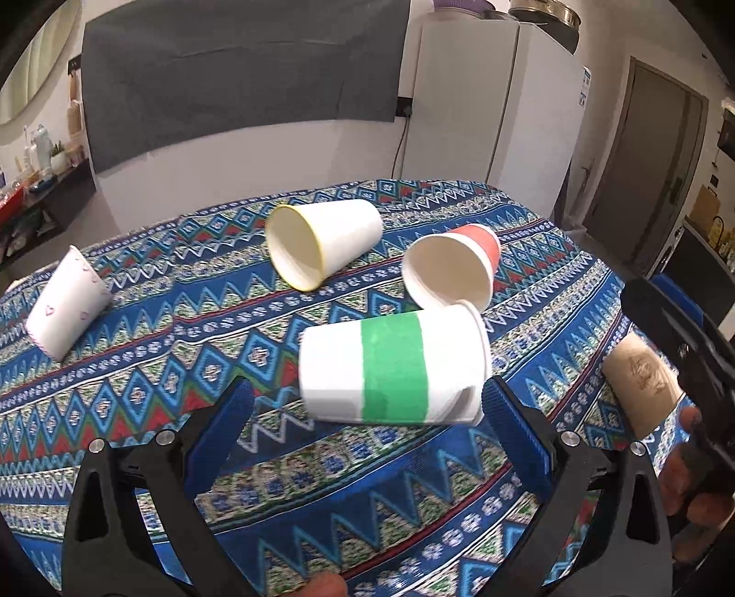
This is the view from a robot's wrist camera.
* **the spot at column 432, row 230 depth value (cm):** 33.8
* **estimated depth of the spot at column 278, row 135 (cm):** 81.9
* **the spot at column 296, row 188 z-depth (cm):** 99.5
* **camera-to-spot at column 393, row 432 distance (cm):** 15.6
